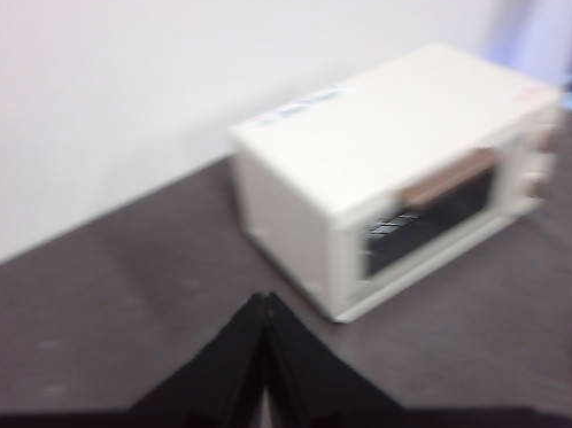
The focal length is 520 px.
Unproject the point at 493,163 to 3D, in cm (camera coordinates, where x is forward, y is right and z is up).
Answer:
(58.1, 22.6, 5.5)

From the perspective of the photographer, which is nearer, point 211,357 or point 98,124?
point 211,357

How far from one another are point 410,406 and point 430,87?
378mm

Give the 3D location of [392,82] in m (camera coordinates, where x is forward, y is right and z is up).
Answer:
(0.674, 0.136, 0.170)

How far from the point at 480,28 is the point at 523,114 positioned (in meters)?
0.708

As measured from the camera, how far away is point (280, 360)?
95mm

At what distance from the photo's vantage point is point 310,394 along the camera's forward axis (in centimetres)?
8.3

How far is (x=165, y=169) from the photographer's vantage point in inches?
35.05

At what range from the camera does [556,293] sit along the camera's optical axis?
0.669 m

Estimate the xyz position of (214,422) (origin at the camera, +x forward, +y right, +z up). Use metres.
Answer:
(0.072, -0.010, -0.029)

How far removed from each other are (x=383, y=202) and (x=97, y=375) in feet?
1.308

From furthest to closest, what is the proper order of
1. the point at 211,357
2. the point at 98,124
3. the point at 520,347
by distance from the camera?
the point at 98,124 → the point at 520,347 → the point at 211,357

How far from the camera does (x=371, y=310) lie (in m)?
0.669

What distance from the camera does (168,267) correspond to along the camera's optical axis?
75.6cm

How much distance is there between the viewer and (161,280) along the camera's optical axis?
73.9 cm

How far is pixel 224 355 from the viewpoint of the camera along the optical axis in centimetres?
9.6

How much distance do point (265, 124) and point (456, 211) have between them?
0.260 m

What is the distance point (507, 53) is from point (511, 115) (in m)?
0.864

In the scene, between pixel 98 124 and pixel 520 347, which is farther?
pixel 98 124

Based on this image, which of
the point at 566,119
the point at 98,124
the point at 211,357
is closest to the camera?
the point at 211,357

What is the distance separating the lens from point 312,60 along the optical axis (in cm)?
95.3

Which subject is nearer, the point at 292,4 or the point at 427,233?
the point at 427,233

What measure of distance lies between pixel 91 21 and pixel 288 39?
1.122 ft
